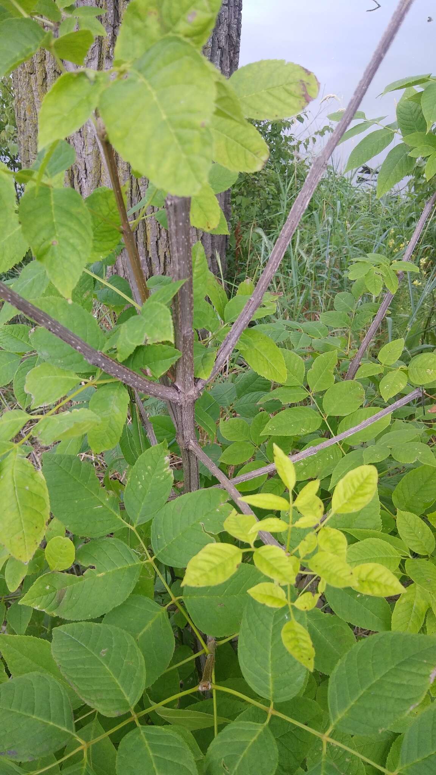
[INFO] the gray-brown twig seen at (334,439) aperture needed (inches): 0.3
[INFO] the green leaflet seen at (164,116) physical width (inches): 2.4
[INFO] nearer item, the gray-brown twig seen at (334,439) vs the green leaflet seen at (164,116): green leaflet
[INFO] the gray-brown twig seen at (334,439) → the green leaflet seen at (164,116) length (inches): 16.7
